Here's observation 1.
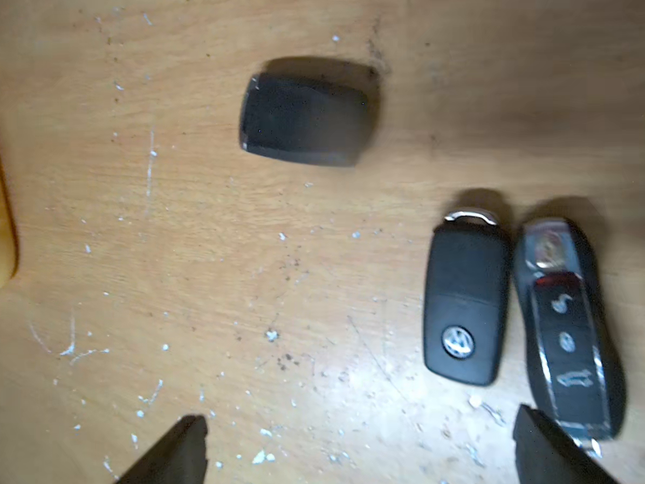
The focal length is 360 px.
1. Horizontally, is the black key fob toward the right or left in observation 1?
right
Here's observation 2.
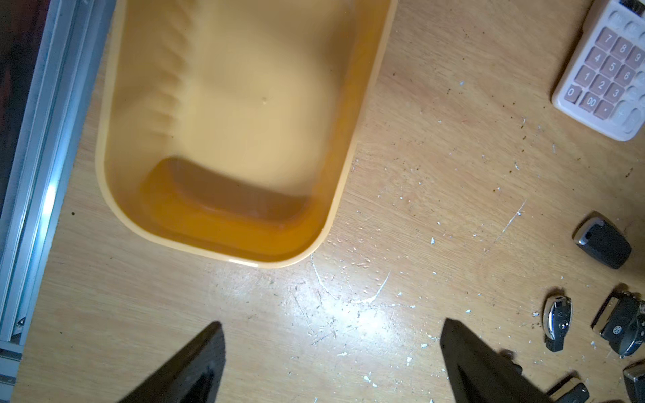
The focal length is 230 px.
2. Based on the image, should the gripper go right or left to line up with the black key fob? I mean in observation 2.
right
